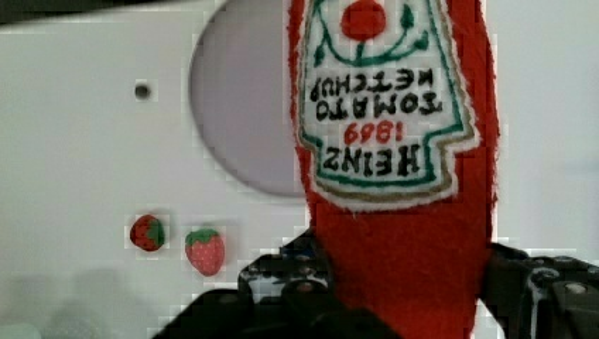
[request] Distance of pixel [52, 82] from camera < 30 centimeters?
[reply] No.
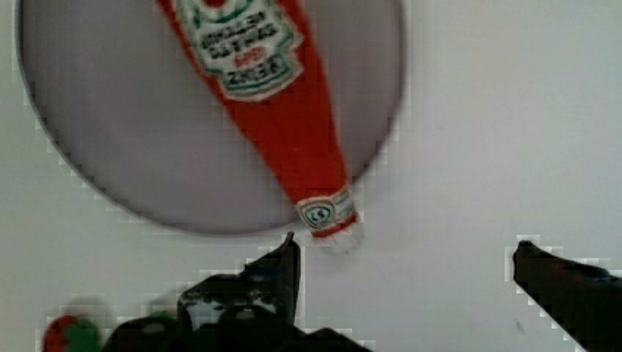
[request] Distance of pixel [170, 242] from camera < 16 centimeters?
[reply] No.
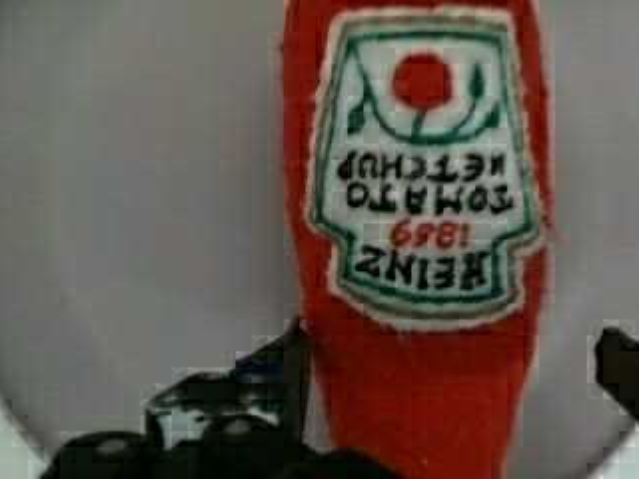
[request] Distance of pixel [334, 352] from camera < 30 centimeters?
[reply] Yes.
